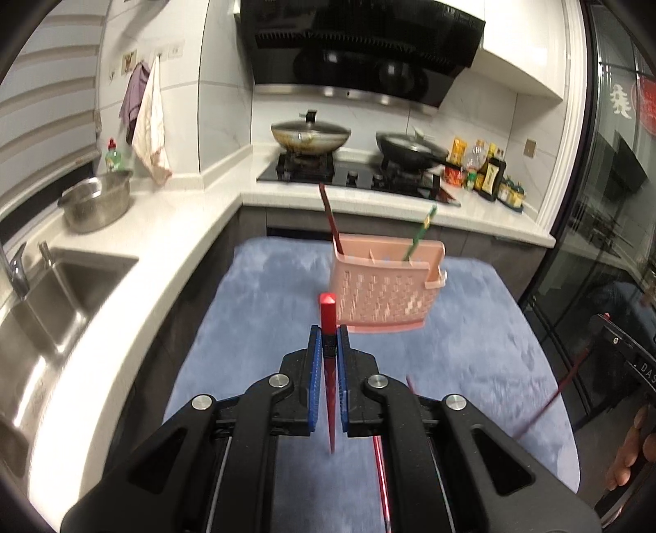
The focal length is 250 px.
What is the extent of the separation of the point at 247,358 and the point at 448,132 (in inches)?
54.27

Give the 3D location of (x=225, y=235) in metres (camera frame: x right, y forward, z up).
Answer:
(-0.295, 0.677, 0.089)

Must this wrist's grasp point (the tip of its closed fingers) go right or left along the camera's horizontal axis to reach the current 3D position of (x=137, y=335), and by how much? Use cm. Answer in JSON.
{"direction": "left", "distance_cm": 27.5}

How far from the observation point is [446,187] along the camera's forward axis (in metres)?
1.06

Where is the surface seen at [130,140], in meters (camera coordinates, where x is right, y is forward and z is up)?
(-0.640, 0.547, 0.404)

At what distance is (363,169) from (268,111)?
0.57 metres

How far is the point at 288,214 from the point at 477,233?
0.69 metres

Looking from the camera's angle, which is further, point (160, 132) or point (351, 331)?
point (160, 132)

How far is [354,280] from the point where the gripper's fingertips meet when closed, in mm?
230

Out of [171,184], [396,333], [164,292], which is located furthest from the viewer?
[171,184]

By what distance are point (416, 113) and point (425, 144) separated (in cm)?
34.5

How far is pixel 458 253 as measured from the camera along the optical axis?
87.1cm

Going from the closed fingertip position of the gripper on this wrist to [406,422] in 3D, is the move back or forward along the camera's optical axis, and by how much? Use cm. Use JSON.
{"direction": "back", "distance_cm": 7.4}

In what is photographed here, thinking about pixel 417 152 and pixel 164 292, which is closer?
pixel 164 292

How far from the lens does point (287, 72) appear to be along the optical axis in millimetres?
866

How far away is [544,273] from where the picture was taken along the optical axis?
2.994ft

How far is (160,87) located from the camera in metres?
0.50

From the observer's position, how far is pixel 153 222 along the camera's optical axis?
0.53 metres

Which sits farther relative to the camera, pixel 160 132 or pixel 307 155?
pixel 307 155

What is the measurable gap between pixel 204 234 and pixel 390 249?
39.0 cm

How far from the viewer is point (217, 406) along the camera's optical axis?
0.213ft

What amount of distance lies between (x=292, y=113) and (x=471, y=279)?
108.6 cm

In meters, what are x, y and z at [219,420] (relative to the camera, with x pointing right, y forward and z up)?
(-0.033, 0.061, -0.047)

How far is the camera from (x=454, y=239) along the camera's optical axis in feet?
2.73

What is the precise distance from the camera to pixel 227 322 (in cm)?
40.1

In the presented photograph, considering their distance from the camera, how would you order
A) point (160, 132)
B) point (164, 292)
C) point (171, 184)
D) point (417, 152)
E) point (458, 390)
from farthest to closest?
1. point (417, 152)
2. point (171, 184)
3. point (160, 132)
4. point (164, 292)
5. point (458, 390)

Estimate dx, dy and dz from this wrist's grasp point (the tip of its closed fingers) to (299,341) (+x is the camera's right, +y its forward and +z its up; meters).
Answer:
(-0.047, 0.261, -0.086)
